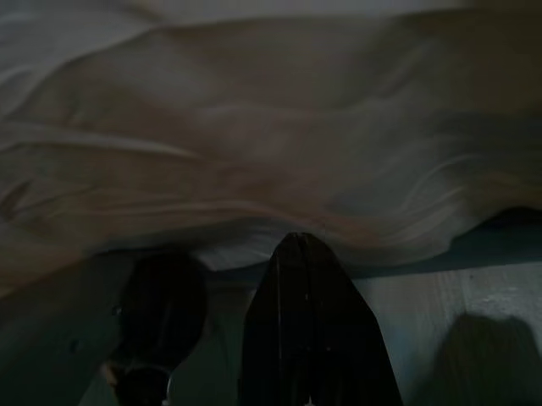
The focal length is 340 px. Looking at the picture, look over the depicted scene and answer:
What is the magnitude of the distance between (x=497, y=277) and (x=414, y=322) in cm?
11.4

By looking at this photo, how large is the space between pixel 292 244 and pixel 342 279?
0.021 metres

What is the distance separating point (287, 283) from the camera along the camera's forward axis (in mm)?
73

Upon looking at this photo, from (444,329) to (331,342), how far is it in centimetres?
42.8

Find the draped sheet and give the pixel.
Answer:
(253, 152)

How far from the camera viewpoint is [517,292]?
1.340 feet

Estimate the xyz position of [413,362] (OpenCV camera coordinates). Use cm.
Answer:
(17.6, 20.3, 42.3)

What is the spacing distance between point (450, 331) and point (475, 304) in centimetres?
4.5

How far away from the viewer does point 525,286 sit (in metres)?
0.407

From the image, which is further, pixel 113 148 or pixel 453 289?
pixel 453 289

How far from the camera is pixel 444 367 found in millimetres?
410

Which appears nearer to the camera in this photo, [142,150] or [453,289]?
[142,150]

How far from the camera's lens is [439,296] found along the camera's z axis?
433 millimetres

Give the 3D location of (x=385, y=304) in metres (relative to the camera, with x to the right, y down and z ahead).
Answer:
(0.150, 0.139, 0.451)

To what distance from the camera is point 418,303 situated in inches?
17.27

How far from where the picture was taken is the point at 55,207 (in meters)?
0.182

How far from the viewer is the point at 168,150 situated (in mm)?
129
